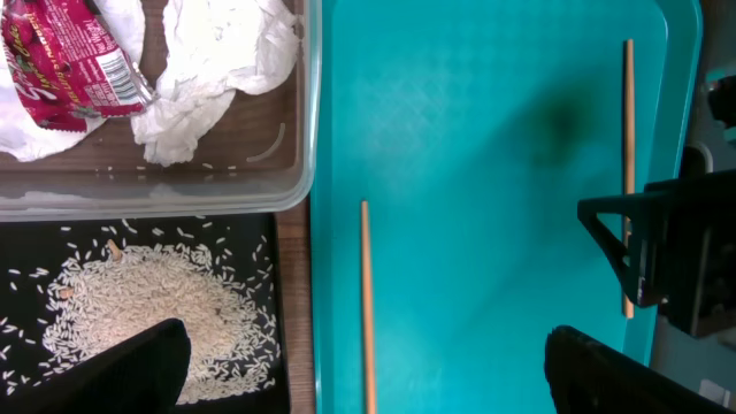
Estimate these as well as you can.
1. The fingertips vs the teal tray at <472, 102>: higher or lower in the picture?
Lower.
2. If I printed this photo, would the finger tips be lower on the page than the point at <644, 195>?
Yep.
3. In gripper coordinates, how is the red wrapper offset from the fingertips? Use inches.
Left: 6.9in, up: 1.7in, forward: 6.4in.
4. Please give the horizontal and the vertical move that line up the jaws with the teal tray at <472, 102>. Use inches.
Right: 3.1in, up: 0.7in.
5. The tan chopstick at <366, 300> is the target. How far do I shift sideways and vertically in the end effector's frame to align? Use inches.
Left: 0.1in, down: 5.1in.
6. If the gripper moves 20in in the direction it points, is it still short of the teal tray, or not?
Nope.
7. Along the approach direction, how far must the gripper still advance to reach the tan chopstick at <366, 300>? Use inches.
6.7in.
